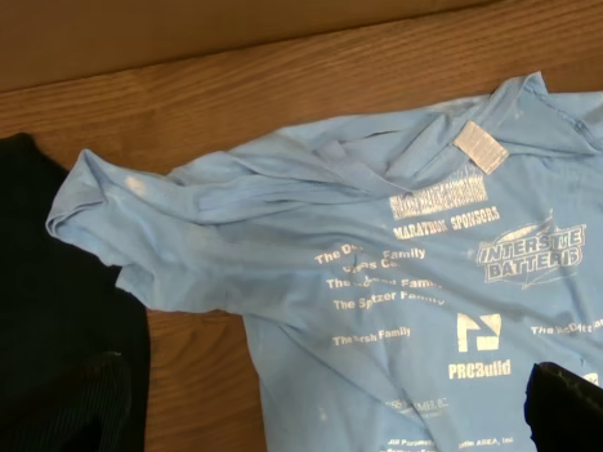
distance from the surface at (151,231) to the surface at (217,122)?
From the surface at (151,231) to the surface at (217,122) it is 11.6 centimeters.
Compute the depth of the surface at (291,86) in camera coordinates.
The camera is separated from the surface at (291,86) by 40.1 centimeters.
depth of the surface at (427,417)
The distance from the camera to the surface at (427,417) is 35.5 centimeters.
How far is the surface at (554,54) from where the picture was taken?
From where the picture was taken, the surface at (554,54) is about 39.2 centimeters away.
How much is the distance from the surface at (291,86) to the surface at (554,54)?
The distance from the surface at (291,86) to the surface at (554,54) is 25.9 centimeters.
How far from the camera would you say the surface at (151,231) is?
The distance between the lens and the surface at (151,231) is 38.1 centimeters.
